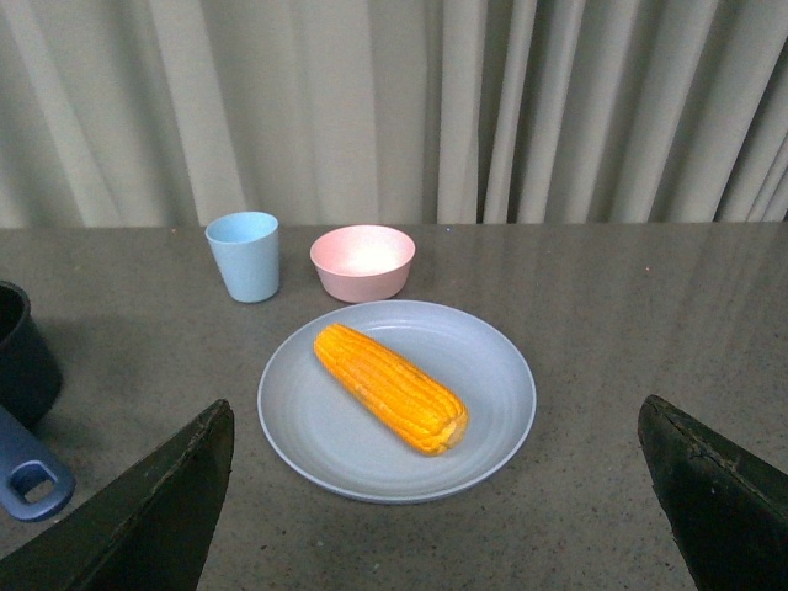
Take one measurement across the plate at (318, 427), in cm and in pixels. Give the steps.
Actual size ≈ 21.4 cm
Edge pixels: (257, 402), (536, 402)
Apparent size = 536 - 257 = 279 px
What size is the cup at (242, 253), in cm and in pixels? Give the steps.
Actual size ≈ 10.3 cm
Edge pixels: (241, 212), (245, 302)
Apparent size = √((245 - 241)² + (302 - 212)²) = 90 px
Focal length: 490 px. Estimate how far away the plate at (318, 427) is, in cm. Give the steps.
Distance = focal length × actual size / apparent size = 490 × 21.4 / 279 = 37.6 cm
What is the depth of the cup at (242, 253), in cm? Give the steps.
Distance = focal length × actual size / apparent size = 490 × 10.3 / 90 = 56.1 cm
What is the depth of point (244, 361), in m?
0.46
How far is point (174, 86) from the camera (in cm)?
59.2
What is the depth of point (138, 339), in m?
0.49
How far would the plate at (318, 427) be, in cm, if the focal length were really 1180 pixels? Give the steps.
Distance = focal length × actual size / apparent size = 1180 × 21.4 / 279 = 90.5 cm
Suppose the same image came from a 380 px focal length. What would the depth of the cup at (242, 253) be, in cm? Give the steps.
Distance = focal length × actual size / apparent size = 380 × 10.3 / 90 = 43.5 cm
